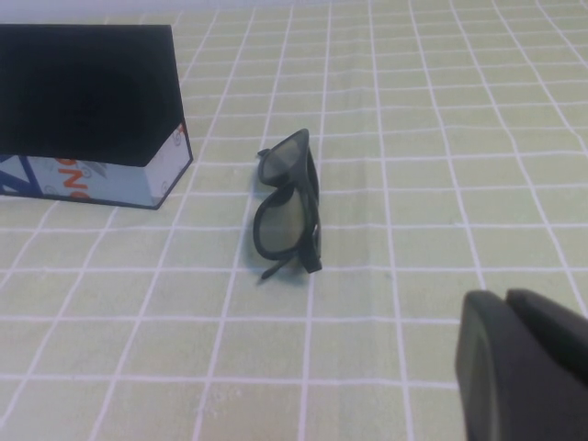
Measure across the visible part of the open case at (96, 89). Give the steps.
True size ≈ 12.2 cm
Edge pixels: (96, 26), (96, 202)
Size in the image = 202 - 26 = 176 px
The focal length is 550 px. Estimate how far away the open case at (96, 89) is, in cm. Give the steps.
Depth = focal length × true size / size in the image = 550 × 12.2 / 176 = 38.1 cm
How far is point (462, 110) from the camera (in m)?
0.48
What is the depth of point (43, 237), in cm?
36.9
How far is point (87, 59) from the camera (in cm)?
39.6
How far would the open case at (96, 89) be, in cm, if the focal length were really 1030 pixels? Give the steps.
Depth = focal length × true size / size in the image = 1030 × 12.2 / 176 = 71.4 cm
